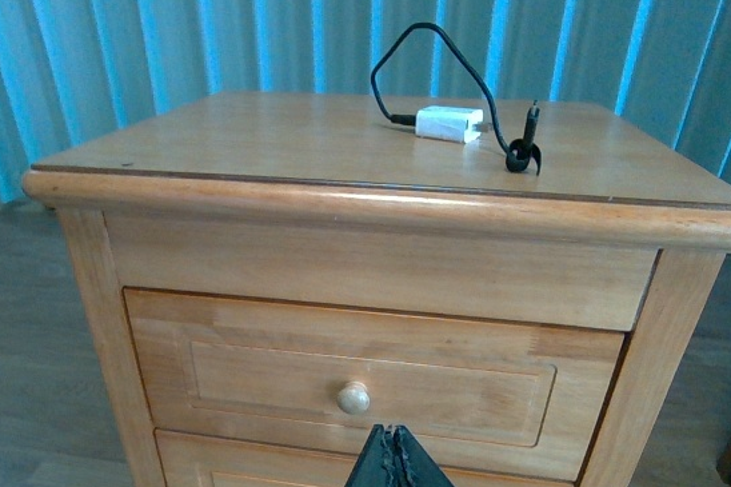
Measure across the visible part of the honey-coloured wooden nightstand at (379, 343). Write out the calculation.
True span ≈ 44.5 cm
Opposite edges: (89, 324), (678, 363)
Span in the image = √((678 - 89)² + (363 - 324)²) = 590 px
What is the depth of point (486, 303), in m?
0.36
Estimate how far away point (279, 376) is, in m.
0.43
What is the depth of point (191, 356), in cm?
43.6
